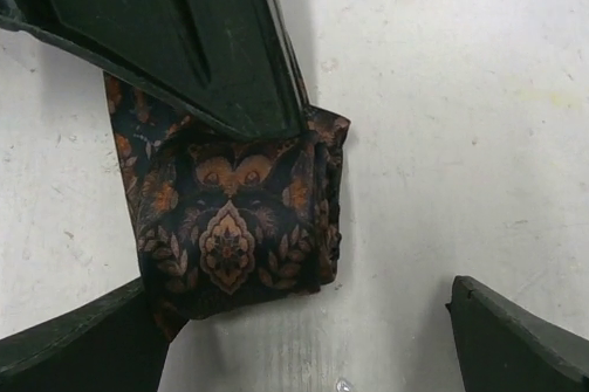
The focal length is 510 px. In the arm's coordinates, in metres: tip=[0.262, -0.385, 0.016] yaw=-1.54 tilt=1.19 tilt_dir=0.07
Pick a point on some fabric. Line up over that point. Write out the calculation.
Fabric: at (233, 201)
Where the gripper would land: (311, 286)
Offset right in the picture ≈ -0.017 m
Offset up in the picture ≈ 0.018 m
Picture right, in the arm's axes = (cos(yaw), sin(yaw)) = (cos(-1.54), sin(-1.54)) = (0.031, -1.000)
Picture up, in the arm's axes = (-sin(yaw), cos(yaw)) = (1.000, 0.031)
Move = offset right · picture right + offset up · picture up = -0.017 · (0.031, -1.000) + 0.018 · (1.000, 0.031) = (0.017, 0.018) m
Target = tip + move = (0.262, -0.385) + (0.017, 0.018) = (0.279, -0.367) m
Distance to move = √(0.017² + 0.018²) = 0.025 m
Lined up before moving (within 0.02 m)? 0.025 ≥ 0.02, so no
